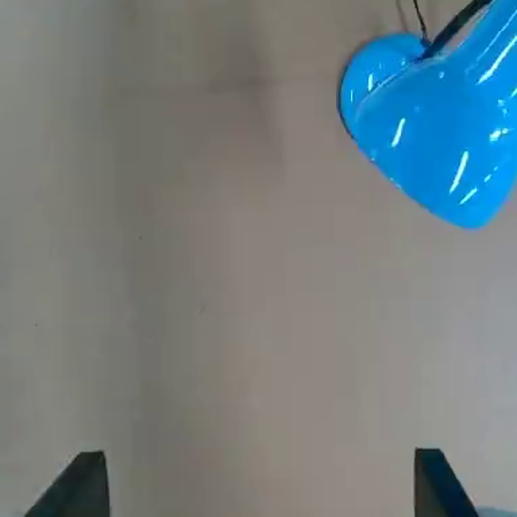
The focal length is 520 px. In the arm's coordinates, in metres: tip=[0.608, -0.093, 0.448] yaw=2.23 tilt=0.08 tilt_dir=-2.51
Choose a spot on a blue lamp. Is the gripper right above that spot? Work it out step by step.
Blue lamp: at (469, 105)
Where the gripper would land: (288, 305)
Offset right in the picture ≈ 0.099 m
Offset up in the picture ≈ 0.134 m
Picture right, in the arm's axes = (cos(yaw), sin(yaw)) = (cos(2.23), sin(2.23)) = (-0.612, 0.790)
Picture up, in the arm's axes = (-sin(yaw), cos(yaw)) = (-0.790, -0.612)
Move = offset right × picture right + offset up × picture up = 0.099 × (-0.612, 0.790) + 0.134 × (-0.790, -0.612) = (-0.166, -0.004) m
New position = tip + move = (0.608, -0.093) + (-0.166, -0.004) = (0.442, -0.097) m
Distance to move = √((-0.166)² + (-0.004)²) = 0.166 m
Lined up (within 0.02 m)? 0.166 ≥ 0.02, so no
